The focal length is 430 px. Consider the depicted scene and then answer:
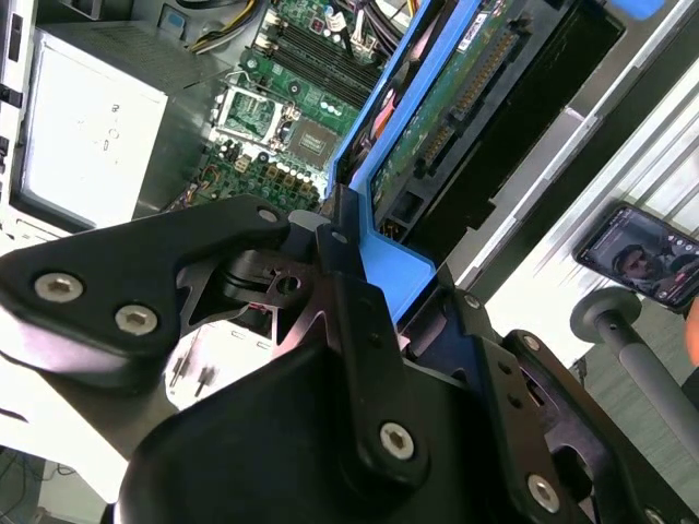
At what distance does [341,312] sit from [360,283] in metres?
0.013

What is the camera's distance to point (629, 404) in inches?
69.40

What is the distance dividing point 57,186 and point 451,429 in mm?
329

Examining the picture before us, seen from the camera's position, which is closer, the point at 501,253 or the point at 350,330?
the point at 350,330

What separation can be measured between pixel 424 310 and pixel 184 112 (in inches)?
10.43

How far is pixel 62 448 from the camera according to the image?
0.069 meters

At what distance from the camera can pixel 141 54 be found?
0.306 m

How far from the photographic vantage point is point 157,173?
1.063 ft

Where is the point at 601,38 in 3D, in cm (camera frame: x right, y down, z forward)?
(6.3, -5.5, 10.6)

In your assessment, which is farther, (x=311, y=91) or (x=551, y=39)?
(x=311, y=91)

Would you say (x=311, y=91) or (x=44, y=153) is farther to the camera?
(x=311, y=91)

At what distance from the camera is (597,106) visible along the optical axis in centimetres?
25.4

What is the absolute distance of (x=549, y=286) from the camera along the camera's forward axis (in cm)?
51.2

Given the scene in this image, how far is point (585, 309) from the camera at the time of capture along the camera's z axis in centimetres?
51.8

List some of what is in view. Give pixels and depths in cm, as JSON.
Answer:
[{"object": "blue bracket", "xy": [386, 255], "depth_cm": 13.1}, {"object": "phone", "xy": [646, 255], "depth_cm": 47.4}]

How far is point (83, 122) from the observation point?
11.03 inches

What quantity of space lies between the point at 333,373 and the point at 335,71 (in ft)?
1.188

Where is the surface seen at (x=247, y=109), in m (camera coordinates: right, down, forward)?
(-0.096, -0.142, 0.409)
